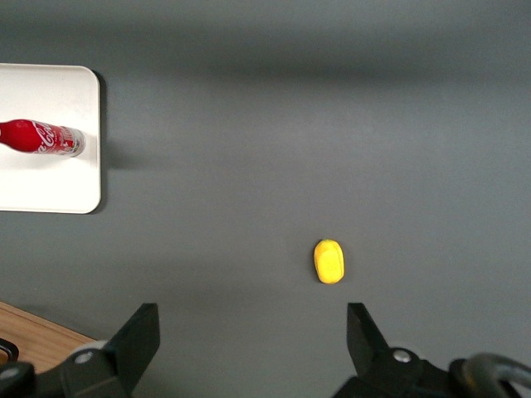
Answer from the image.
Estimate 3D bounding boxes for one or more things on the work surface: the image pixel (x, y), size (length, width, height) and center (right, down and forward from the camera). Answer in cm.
- yellow oval object: [328, 255]; [7.4, 5.1, 4.0]; [11.3, 11.2, 57.7] cm

